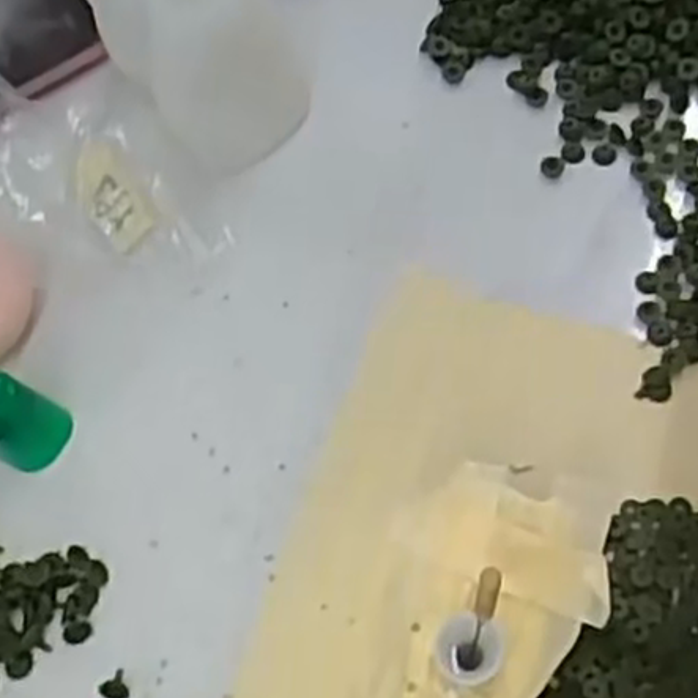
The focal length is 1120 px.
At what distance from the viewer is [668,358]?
0.30 meters

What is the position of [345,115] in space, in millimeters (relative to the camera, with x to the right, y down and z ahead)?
(-1, -72, 346)

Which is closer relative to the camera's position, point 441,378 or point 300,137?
point 441,378

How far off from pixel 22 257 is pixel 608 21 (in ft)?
0.62

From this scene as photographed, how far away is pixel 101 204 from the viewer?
341 millimetres

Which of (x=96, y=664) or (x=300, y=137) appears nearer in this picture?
(x=96, y=664)

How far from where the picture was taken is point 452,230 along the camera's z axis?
330 mm

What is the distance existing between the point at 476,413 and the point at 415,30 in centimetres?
13.5

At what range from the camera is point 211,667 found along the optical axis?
0.29 metres

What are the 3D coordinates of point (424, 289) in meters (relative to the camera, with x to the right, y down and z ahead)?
(0.022, -0.017, 0.322)

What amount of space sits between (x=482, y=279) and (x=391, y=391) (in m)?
0.04

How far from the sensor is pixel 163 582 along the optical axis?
0.30 meters

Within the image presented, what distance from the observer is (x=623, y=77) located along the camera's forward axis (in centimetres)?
33.8

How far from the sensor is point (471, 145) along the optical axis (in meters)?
0.34

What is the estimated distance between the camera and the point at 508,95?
34.7 cm

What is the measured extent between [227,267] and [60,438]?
67 mm

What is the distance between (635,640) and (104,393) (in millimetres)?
156

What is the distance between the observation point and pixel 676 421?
29.8 cm

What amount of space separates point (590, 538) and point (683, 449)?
0.05 m

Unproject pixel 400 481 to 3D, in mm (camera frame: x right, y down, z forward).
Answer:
(14, 35, 300)

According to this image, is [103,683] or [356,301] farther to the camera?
[356,301]
